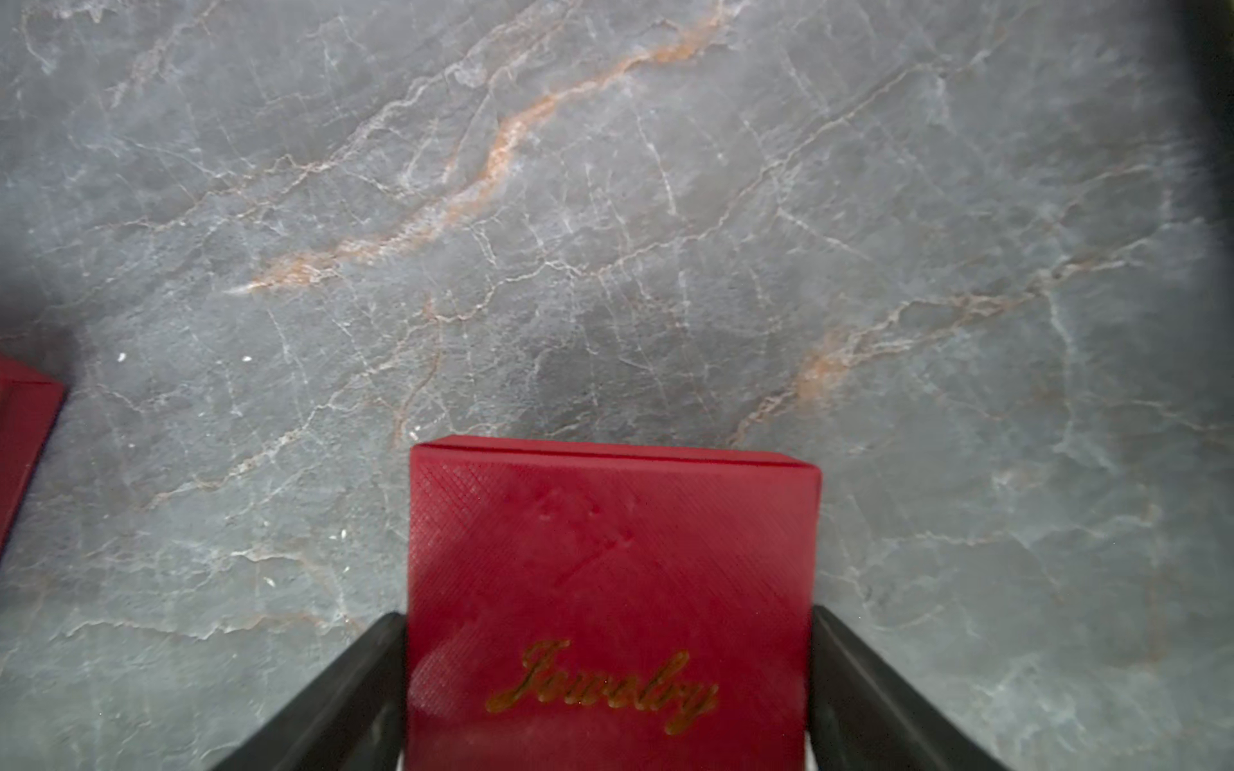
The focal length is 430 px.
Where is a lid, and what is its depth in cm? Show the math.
Position in the image: (612, 568)
Opposite edges: (408, 603), (811, 609)
Size in pixels = √((811 − 408)² + (609 − 603)²) = 403 px
Physical size ≈ 7.9 cm
Distance = focal length × physical size ÷ size in pixels = 430 × 7.9 ÷ 403 = 8.4 cm
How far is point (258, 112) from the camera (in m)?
0.145
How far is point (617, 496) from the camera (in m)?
0.084
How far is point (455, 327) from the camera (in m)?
0.132
